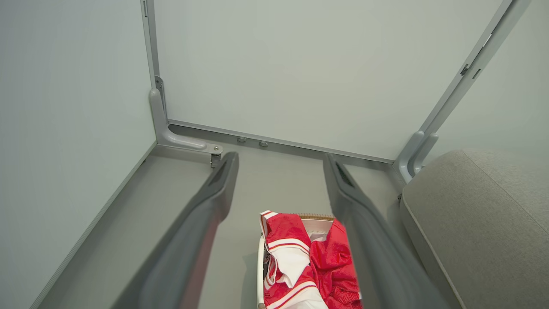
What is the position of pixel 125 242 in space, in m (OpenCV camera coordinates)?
(-0.388, 0.206, 0.522)

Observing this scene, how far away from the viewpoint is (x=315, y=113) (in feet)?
2.61

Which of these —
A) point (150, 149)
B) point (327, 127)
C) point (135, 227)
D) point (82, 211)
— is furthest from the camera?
point (327, 127)

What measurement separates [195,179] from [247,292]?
0.40 meters

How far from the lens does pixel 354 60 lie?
2.222 feet

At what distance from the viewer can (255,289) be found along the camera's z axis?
1.658 feet

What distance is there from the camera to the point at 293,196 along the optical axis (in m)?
0.76

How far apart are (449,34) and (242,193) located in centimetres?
83.2

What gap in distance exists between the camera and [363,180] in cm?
90.0

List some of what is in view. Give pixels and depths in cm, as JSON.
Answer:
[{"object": "clothing", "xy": [305, 261], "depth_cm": 46.5}]

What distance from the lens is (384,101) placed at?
0.76 meters

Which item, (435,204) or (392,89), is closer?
(435,204)

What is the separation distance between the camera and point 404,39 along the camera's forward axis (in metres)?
0.64

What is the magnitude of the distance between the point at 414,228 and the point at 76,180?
0.86 metres

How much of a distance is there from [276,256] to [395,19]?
0.73 m

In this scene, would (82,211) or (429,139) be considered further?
(429,139)

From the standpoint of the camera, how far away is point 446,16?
590mm

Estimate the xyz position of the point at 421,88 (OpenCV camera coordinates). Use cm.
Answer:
(51.7, -26.4, 73.1)
